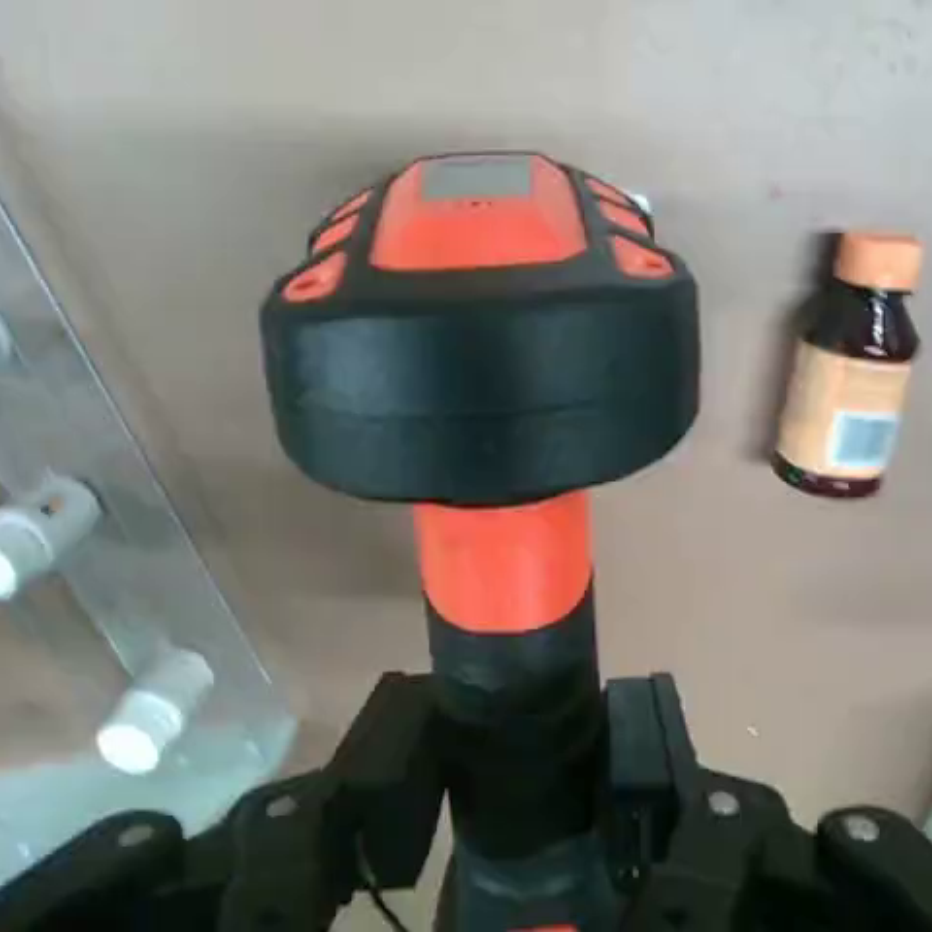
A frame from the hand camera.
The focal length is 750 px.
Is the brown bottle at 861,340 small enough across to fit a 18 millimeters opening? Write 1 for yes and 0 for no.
0
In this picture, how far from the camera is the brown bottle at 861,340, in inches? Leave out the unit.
10.8
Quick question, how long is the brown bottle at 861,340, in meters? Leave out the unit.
0.099
